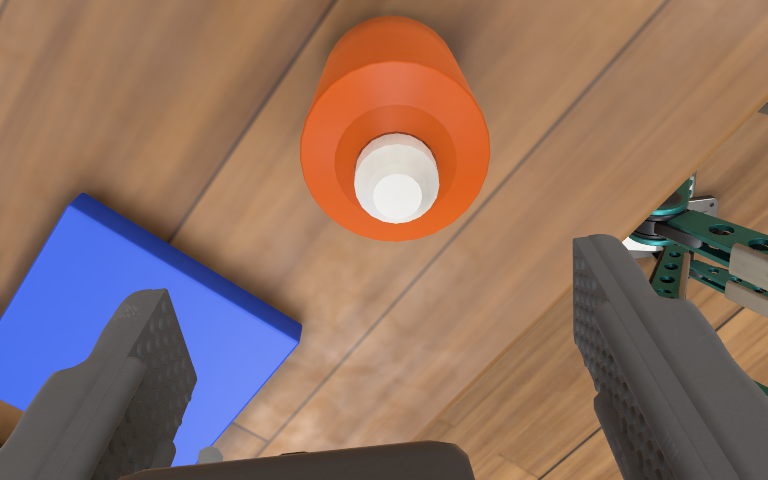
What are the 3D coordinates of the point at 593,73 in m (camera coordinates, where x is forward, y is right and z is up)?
(0.338, 0.109, 0.086)

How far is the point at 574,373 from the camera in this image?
58.53 inches

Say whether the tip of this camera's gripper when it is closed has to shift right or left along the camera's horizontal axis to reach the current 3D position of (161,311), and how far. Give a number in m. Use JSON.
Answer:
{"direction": "left", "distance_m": 0.049}

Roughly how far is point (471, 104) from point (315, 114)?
0.055m

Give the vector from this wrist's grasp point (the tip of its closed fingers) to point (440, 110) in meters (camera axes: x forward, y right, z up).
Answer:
(0.067, 0.022, 0.062)

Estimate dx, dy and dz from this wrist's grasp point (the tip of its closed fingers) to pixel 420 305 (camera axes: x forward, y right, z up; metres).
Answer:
(0.244, 0.025, -0.023)

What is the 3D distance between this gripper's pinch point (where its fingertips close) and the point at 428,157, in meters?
0.070

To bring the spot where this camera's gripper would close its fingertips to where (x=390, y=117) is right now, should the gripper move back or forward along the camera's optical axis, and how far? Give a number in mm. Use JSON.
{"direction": "forward", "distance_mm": 62}

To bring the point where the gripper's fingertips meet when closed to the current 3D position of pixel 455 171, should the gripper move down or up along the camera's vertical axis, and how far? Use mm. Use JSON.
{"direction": "up", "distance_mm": 42}

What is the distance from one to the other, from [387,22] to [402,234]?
0.110 metres

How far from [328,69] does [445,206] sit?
78 millimetres

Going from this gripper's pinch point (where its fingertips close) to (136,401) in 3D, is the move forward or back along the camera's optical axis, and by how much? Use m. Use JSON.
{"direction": "back", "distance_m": 0.026}

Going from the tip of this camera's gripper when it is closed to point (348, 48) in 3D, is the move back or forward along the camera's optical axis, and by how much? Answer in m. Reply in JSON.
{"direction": "forward", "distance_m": 0.114}

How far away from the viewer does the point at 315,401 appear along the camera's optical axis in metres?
0.434

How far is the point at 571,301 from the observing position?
1400mm

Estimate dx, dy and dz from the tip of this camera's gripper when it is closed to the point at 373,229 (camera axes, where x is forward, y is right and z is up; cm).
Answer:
(9.0, -0.2, 2.1)

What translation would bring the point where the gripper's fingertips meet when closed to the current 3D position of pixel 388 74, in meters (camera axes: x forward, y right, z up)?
(0.065, 0.004, 0.074)

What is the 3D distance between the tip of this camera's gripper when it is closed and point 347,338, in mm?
259

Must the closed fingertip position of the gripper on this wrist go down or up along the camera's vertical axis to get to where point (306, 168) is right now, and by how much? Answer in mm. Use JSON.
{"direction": "up", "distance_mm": 44}

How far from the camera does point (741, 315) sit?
1.418m
